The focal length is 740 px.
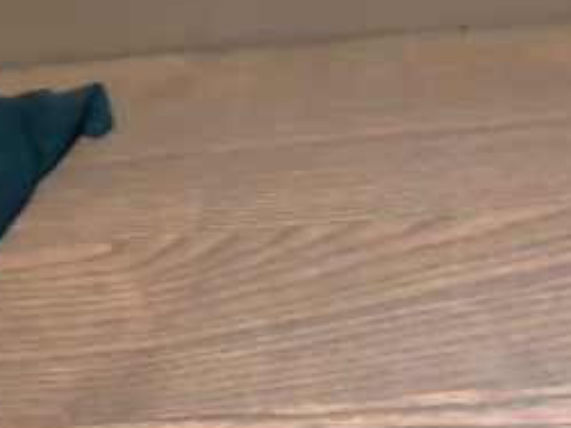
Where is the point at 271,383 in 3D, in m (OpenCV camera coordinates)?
(-0.006, 0.071, 0.319)

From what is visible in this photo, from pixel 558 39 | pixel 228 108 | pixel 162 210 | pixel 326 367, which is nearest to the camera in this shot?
pixel 326 367

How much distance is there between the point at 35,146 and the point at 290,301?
214 mm

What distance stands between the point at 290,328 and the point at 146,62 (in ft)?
1.097

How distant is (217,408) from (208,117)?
25.4 cm

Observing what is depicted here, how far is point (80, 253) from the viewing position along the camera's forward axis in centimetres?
40.0

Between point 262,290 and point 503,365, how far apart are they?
116 millimetres

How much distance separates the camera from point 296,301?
0.359 meters

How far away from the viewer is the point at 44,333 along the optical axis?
351mm

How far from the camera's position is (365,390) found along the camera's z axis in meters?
0.313

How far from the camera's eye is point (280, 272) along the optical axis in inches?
14.83

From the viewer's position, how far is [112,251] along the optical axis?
15.75 inches

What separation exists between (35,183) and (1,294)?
100 millimetres

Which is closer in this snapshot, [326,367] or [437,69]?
[326,367]

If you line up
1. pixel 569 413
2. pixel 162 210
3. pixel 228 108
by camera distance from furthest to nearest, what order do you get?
pixel 228 108 > pixel 162 210 > pixel 569 413

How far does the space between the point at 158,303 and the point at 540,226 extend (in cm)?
20.0

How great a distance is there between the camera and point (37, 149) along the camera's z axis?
0.470 m

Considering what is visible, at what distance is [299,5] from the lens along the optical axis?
0.591 metres

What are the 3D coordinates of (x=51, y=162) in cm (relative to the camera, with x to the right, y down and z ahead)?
(-15.1, -3.3, 47.1)

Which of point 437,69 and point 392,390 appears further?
point 437,69

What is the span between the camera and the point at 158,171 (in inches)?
18.21

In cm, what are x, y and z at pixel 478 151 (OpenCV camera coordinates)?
(11.8, -3.9, 45.6)

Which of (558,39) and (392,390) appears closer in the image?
(392,390)
